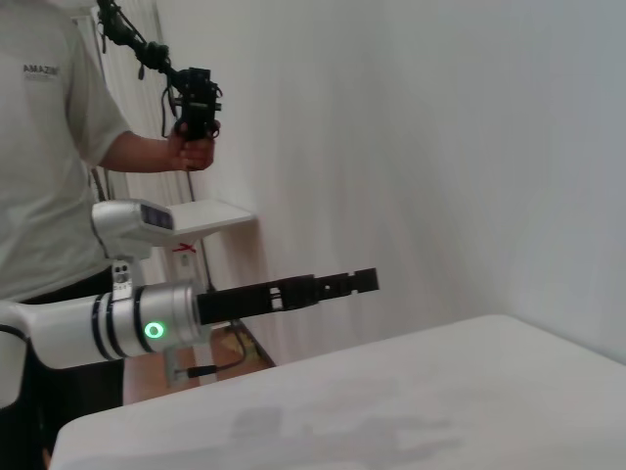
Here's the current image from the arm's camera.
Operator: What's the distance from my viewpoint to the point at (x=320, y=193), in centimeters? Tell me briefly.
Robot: Roughly 140.3 cm from the viewpoint.
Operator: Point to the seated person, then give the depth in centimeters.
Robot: I can't answer that: there isn't a seated person in the photo.
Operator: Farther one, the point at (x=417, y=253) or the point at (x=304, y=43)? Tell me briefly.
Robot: The point at (x=304, y=43), I'd say.
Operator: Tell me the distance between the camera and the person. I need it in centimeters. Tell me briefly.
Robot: The person sits about 99.0 cm away.
